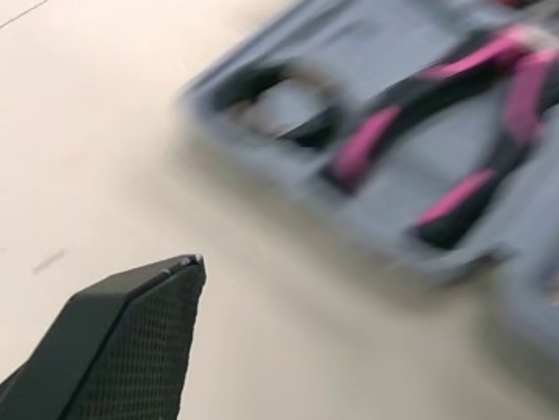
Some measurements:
Checking: how far is point (440,57) from my camera right now? Roughly is fine. Write numbers in words.
nine inches
From this vantage point, how far off is point (288,307)? Roughly is fine. Write numbers in words.
seven inches
Point (365,251) to point (149,414), how far? Roughly is fine. Write numbers in words.
five inches
How much distance separates the camera from point (365,251)? Roughly is fine. Write numbers in words.
eight inches
Determine whether point (149,414) is located at a distance greater than 1.4 inches from the camera.
yes
Distance from camera: which is greater, point (448,13) or point (33,397)?
point (448,13)
